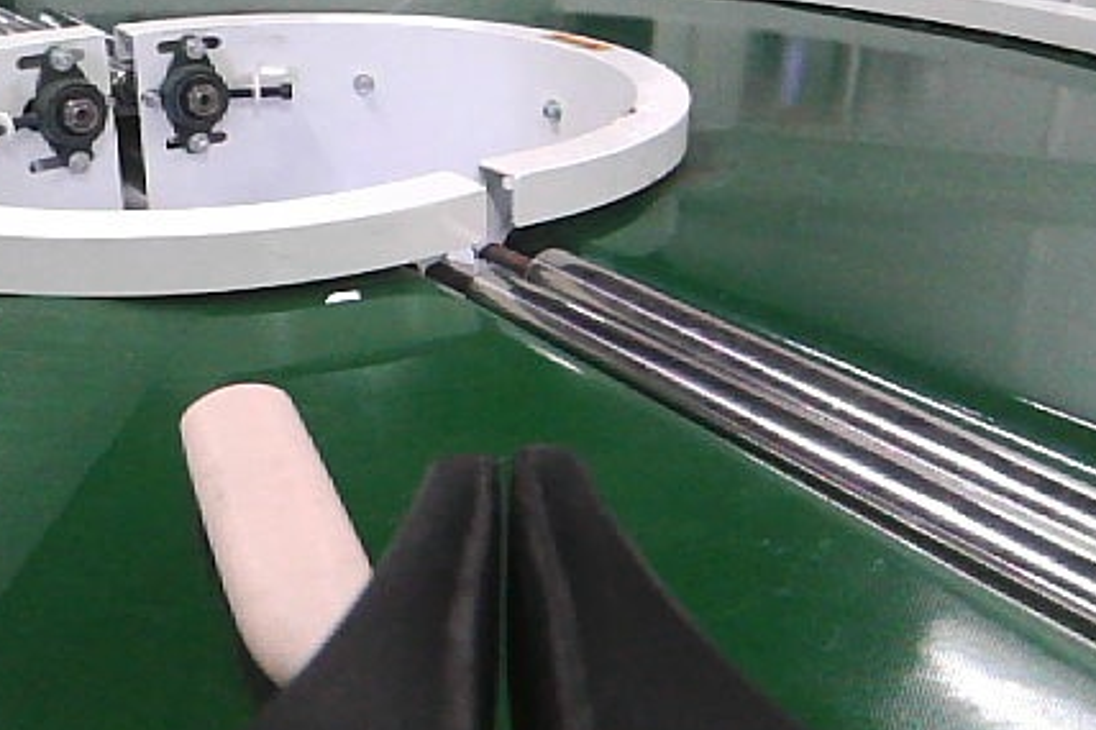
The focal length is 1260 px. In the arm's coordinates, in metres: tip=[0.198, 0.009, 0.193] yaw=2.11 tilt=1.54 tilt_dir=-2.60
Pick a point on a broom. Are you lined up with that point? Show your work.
Broom: pixel (272, 523)
Going straight down, the gripper lands at: (492, 542)
Offset right in the picture ≈ -0.056 m
Offset up in the picture ≈ 0.198 m
Picture right, in the arm's axes = (cos(yaw), sin(yaw)) = (cos(2.11), sin(2.11)) = (-0.513, 0.858)
Picture up, in the arm's axes = (-sin(yaw), cos(yaw)) = (-0.858, -0.513)
Move = offset right × picture right + offset up × picture up = -0.056 × (-0.513, 0.858) + 0.198 × (-0.858, -0.513) = (-0.141, -0.150) m
Target = tip + move = (0.198, 0.009) + (-0.141, -0.150) = (0.057, -0.141) m
Distance to move = √((-0.141)² + (-0.150)²) = 0.206 m
Lined up (within 0.02 m)? 0.206 ≥ 0.02, so no
